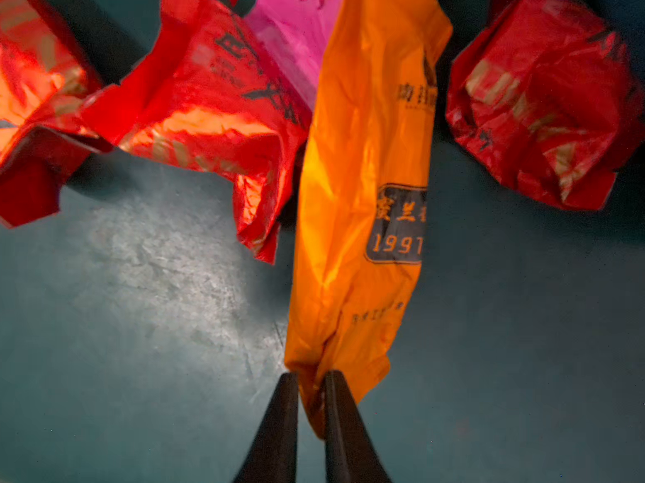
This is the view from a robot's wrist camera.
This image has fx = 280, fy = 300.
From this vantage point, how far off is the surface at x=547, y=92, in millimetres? 121
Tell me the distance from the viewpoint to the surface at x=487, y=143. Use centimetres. 13.3
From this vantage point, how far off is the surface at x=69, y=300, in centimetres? 11.9
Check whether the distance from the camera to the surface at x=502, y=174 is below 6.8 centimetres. No
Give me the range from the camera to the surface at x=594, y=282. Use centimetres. 16.5
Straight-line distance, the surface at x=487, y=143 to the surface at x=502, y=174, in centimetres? 1.6
